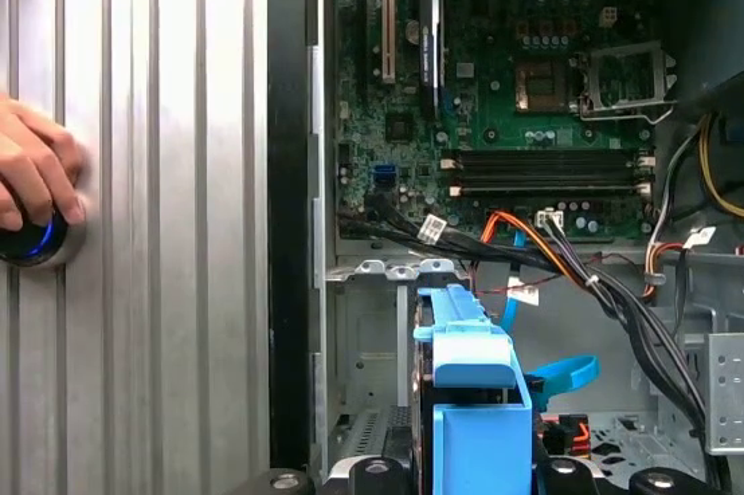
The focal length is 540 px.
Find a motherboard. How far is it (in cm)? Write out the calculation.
Position in the image: (502, 74)
Edge pixels: (337, 73), (664, 87)
Apparent size = sqrt((664 - 337)^2 + (87 - 73)^2) = 327 px
Real size ≈ 24.9 cm
Depth = focal length * real size / apparent size = 540 * 24.9 / 327 = 41.1 cm
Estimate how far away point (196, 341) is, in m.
0.44
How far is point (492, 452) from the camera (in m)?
0.11
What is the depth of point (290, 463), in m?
0.26
